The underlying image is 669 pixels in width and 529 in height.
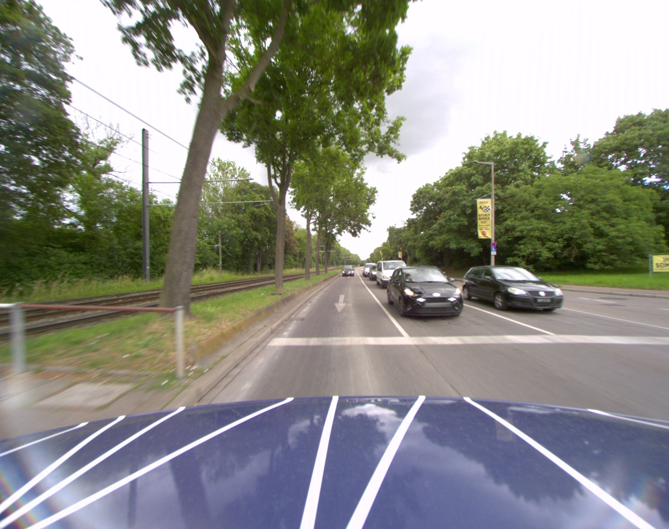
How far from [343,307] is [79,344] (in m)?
7.21

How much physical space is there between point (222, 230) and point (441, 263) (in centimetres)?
3387

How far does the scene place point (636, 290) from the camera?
1308 cm

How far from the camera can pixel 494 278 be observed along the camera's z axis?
10.6 m

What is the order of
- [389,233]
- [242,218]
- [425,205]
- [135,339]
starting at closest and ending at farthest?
[135,339], [242,218], [425,205], [389,233]

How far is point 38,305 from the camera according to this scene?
34.2 feet

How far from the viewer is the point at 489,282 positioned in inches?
343

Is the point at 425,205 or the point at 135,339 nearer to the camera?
the point at 135,339

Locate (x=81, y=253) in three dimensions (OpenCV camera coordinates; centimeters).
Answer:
(-1730, -77, 1758)

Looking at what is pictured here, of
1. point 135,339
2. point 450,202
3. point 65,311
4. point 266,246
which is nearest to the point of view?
point 135,339

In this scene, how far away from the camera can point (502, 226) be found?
2385 centimetres

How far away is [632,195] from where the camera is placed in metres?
20.1

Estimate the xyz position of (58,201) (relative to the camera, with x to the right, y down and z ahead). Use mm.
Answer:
(-14587, -3302, 13672)

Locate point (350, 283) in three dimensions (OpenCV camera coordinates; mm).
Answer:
(1351, 1666, 21885)

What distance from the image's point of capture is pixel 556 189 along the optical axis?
2133 cm

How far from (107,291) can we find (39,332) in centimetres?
930

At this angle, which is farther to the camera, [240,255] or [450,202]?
[240,255]

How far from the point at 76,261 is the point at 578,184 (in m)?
36.6

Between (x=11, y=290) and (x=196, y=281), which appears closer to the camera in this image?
(x=11, y=290)

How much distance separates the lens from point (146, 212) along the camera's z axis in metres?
18.1

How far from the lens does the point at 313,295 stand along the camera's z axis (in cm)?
1332

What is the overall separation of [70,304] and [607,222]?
3426 cm

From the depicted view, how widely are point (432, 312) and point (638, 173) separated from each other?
31291 mm
